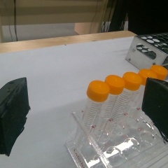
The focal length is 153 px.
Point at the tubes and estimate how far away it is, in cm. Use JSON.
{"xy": [117, 84], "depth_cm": 15.3}
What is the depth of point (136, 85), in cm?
16.2
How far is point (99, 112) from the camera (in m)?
0.163
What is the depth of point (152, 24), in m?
1.283
